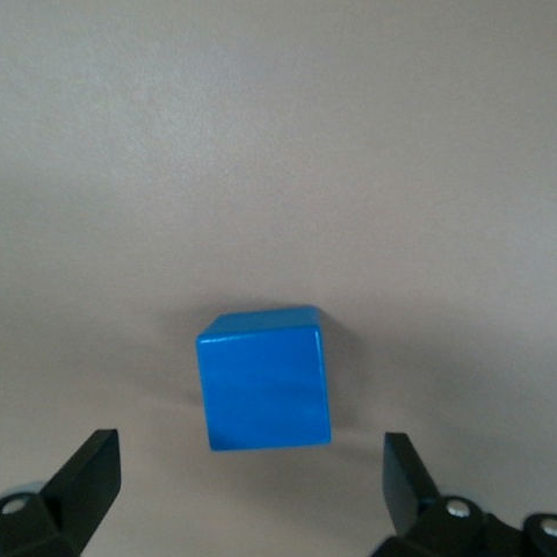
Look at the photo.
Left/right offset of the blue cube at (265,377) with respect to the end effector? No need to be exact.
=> Right by 3 millimetres.
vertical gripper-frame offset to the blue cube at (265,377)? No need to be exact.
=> Up by 20 millimetres.
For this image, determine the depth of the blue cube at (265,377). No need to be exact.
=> 177 millimetres.
